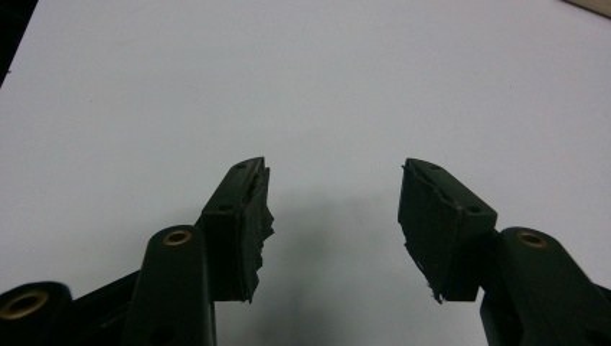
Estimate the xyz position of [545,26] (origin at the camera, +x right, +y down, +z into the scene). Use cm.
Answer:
(19.9, -12.0, 25.5)

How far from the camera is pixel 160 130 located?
0.566 feet

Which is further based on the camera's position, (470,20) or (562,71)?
(470,20)

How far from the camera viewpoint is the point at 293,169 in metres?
0.162

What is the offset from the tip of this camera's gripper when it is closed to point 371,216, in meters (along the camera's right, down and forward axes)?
(0.021, 0.015, 0.036)

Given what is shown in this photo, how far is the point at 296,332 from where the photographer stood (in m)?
0.119

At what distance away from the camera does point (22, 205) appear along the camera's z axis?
0.466ft

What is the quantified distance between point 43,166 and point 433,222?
180 mm

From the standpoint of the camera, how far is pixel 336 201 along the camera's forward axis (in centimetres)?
15.3

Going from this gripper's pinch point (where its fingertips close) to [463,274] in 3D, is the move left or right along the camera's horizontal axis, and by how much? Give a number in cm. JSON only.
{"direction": "right", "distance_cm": 2.8}

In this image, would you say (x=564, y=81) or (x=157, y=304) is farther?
(x=564, y=81)

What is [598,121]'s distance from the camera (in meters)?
0.195

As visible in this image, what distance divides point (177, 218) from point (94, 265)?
37 mm

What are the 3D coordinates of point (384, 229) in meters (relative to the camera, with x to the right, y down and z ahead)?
(0.037, 0.027, 0.145)

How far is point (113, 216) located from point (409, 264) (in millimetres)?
135

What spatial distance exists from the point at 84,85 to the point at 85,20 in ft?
0.240

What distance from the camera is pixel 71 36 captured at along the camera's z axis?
0.215 metres

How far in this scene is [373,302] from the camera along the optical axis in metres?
0.127

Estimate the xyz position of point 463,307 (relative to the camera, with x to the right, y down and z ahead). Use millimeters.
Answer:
(65, 55, 127)

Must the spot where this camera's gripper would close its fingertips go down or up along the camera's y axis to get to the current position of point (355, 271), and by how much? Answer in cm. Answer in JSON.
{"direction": "down", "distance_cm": 3.6}

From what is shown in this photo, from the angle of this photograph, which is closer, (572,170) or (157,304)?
(157,304)

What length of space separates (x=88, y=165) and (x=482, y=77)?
0.812 feet

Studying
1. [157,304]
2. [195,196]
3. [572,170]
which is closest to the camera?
[157,304]

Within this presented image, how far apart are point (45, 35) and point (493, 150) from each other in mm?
300

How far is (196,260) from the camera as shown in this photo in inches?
2.39

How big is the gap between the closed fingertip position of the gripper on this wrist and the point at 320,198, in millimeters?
41

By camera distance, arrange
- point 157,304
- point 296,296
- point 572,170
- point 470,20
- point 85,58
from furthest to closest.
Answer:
point 470,20, point 85,58, point 572,170, point 296,296, point 157,304
